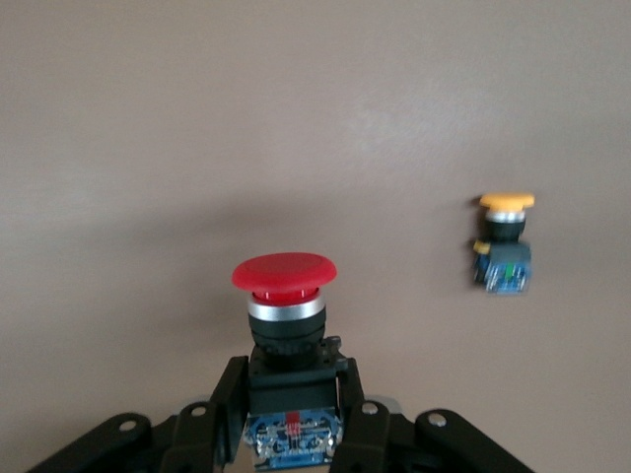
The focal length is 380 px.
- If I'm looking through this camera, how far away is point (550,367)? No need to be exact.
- 34 cm.
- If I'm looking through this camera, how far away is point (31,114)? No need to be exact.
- 30 cm.
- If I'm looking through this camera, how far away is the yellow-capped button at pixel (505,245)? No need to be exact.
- 29 cm.
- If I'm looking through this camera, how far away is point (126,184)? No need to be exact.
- 31 cm.
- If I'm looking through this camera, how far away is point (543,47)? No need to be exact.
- 29 cm.
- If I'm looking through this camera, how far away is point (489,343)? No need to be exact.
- 33 cm.
